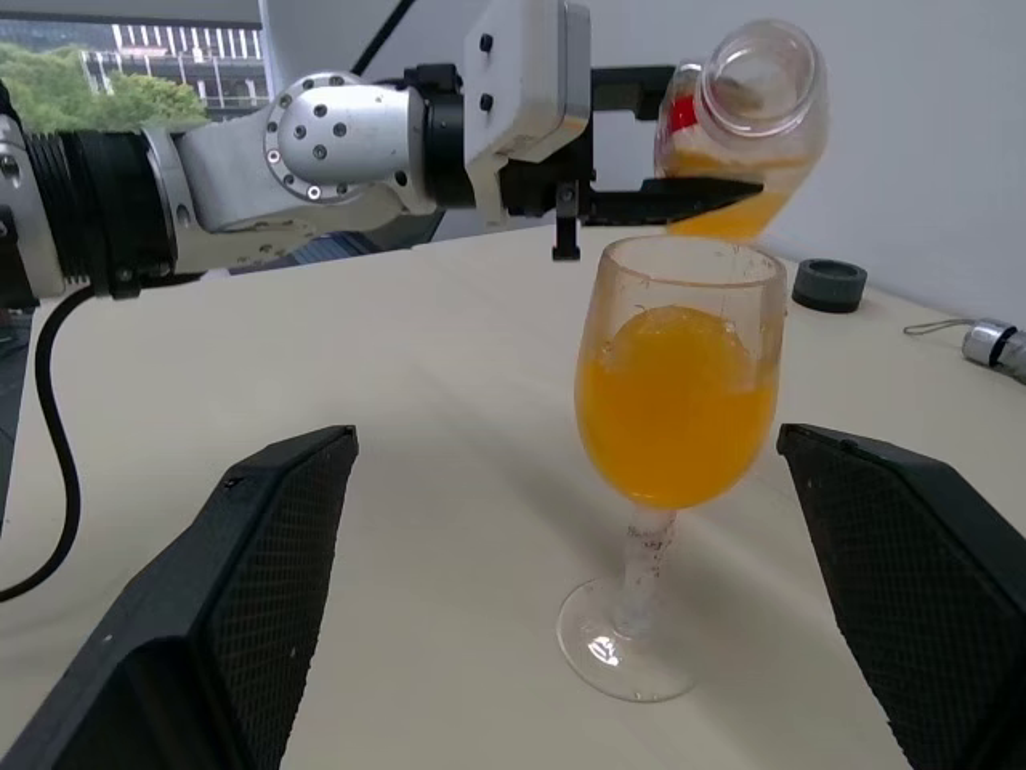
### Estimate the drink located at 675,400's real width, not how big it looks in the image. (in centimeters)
Around 6.2 cm

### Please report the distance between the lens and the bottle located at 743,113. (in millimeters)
Around 223 mm

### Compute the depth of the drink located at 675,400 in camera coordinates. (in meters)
Around 0.189 m

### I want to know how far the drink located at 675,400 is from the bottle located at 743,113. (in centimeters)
Around 11.2 cm

